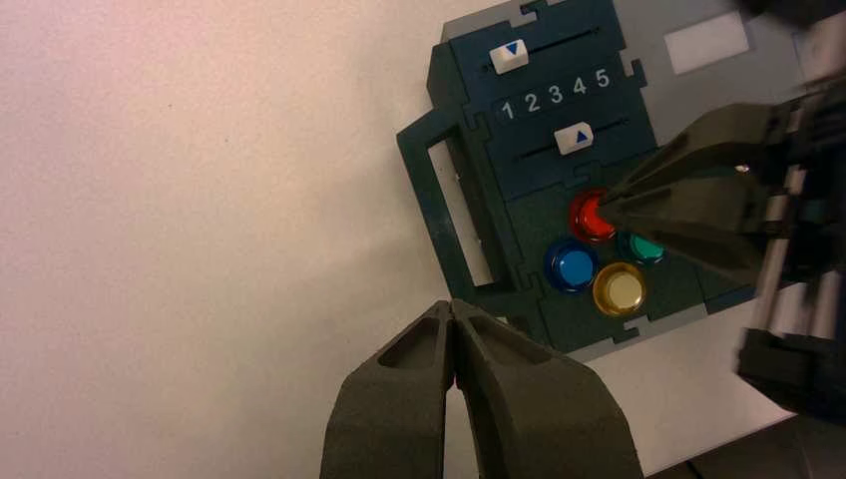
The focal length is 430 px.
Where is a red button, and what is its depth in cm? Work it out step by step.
Position in the image: (592, 229)
Opposite edges: (583, 192), (596, 241)
Size in pixels = sqrt((596 - 583)^2 + (241 - 192)^2) = 51 px
Real size ≈ 3.0 cm
Distance from the camera = focal length * real size / size in pixels = 430 * 3.0 / 51 = 25.3 cm
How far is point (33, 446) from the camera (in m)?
0.333
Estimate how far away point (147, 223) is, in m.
0.328
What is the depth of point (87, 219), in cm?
32.6
